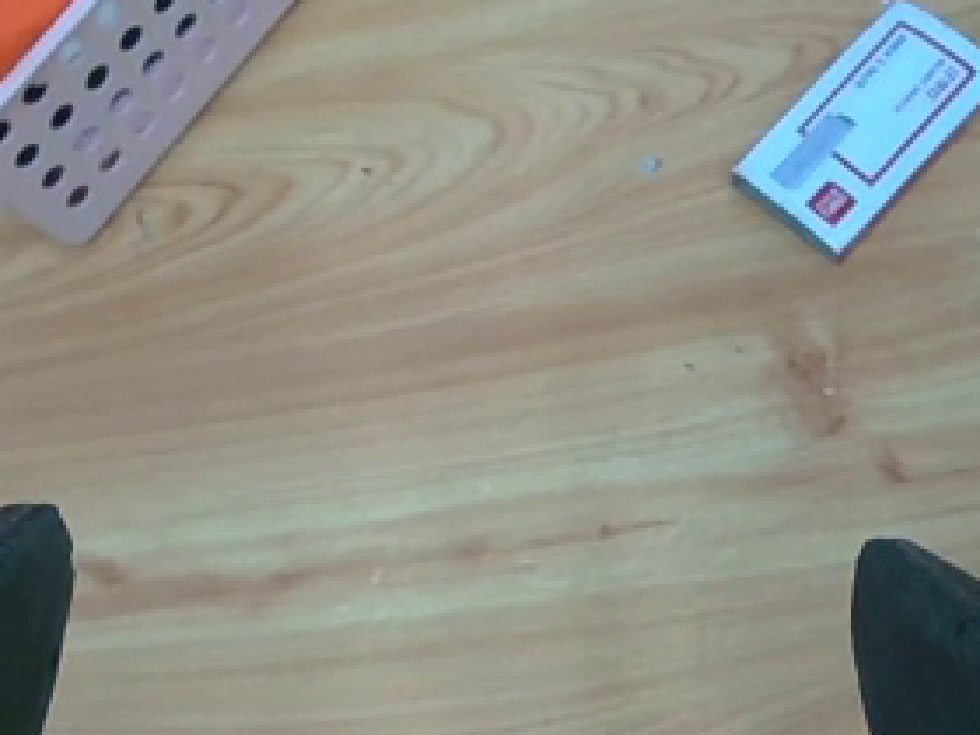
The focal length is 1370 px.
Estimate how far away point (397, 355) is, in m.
0.403
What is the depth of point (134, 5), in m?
0.382
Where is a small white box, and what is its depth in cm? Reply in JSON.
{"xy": [908, 85], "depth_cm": 37.1}
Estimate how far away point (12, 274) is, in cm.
44.5
